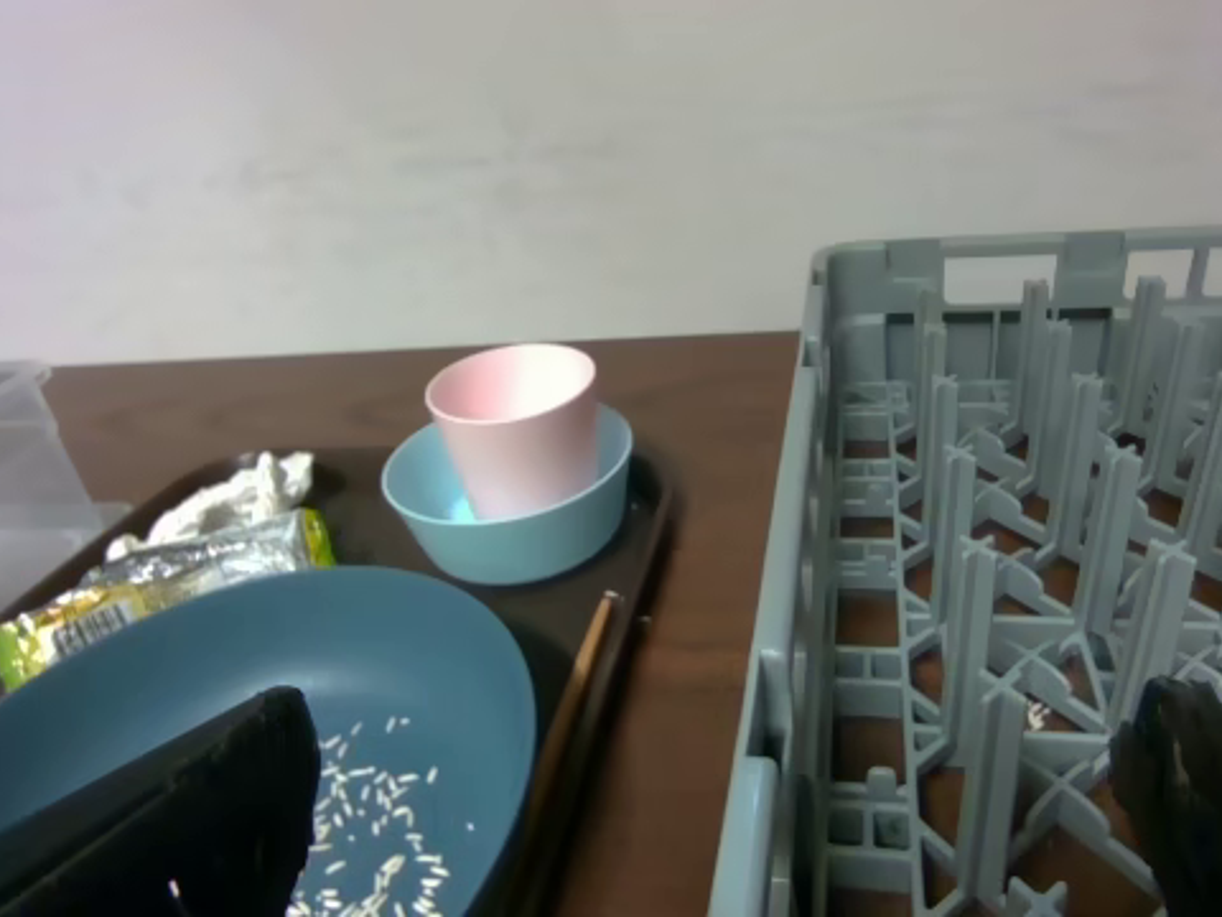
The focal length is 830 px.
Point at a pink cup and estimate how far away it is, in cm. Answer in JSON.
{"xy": [540, 436], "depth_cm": 34.7}
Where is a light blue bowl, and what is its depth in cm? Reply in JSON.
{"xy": [500, 551], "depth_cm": 36.0}
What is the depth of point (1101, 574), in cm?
29.0
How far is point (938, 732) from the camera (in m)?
0.270
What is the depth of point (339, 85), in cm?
55.9
